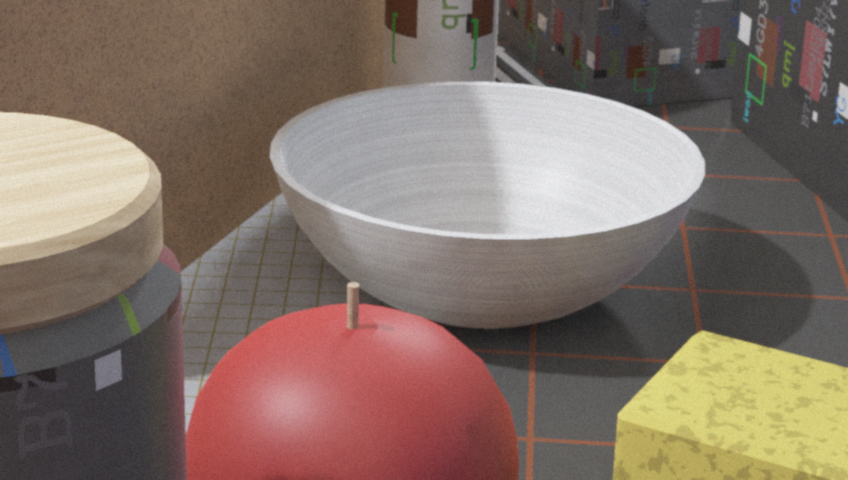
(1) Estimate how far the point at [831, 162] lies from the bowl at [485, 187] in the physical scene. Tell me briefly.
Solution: Around 131mm, point to point.
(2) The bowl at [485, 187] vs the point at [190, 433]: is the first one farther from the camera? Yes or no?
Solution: Yes
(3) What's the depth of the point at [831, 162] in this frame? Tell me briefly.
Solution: Approximately 655mm.
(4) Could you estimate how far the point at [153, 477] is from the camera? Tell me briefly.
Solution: Depth: 315mm.
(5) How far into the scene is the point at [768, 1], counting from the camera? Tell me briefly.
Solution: 696mm, roughly.
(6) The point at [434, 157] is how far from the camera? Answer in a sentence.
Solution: It's roughly 622mm from the lens.
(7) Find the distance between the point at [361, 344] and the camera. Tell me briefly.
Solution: 391mm or so.
